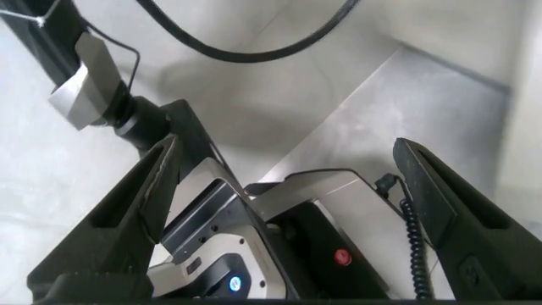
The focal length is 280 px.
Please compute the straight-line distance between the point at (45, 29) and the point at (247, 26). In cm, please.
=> about 37.7 cm
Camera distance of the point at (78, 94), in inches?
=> about 17.6 in
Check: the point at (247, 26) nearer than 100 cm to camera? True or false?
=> true
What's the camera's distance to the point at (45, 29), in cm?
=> about 36.7 cm
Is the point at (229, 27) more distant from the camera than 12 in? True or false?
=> true
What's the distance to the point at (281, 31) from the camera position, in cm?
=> about 66.4 cm
